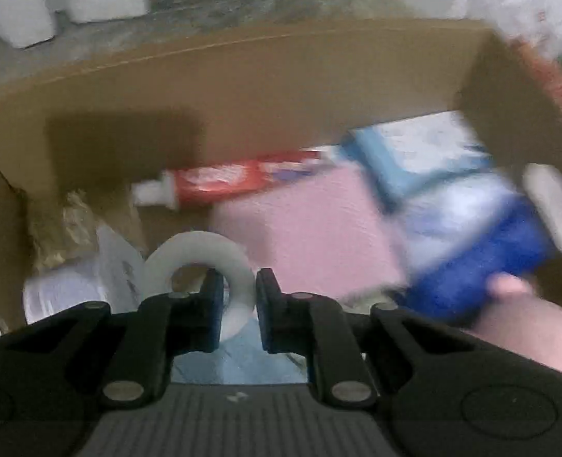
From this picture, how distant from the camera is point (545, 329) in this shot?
183 mm

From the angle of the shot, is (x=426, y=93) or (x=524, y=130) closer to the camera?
(x=524, y=130)

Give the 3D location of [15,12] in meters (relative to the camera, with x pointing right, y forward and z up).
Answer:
(-0.595, 0.634, 0.490)

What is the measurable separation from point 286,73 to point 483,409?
21.9cm

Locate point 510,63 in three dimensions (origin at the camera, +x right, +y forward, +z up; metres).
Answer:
(0.177, 0.236, 0.116)

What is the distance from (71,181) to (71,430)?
8.64 inches

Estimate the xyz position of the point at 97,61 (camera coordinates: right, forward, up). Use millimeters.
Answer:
(-92, 169, 84)

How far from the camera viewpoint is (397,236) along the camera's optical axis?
23.8cm

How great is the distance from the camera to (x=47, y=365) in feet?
0.19

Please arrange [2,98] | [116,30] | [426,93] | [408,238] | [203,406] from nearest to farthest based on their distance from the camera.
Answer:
[203,406] → [2,98] → [408,238] → [426,93] → [116,30]

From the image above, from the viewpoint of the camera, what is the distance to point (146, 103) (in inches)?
7.92

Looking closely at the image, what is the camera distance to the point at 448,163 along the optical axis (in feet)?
0.93

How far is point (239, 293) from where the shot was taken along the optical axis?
138 millimetres

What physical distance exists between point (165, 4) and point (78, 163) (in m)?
0.93

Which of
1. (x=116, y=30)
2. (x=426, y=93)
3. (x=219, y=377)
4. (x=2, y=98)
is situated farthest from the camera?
(x=116, y=30)

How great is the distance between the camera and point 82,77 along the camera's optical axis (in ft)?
0.55

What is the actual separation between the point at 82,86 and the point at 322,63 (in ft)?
0.49

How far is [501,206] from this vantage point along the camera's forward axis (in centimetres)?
25.8

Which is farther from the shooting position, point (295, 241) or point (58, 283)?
point (295, 241)

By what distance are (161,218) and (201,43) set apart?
0.395ft

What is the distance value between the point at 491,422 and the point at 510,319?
0.18 metres

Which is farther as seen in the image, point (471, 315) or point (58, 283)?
point (471, 315)

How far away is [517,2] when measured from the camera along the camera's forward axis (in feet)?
3.14
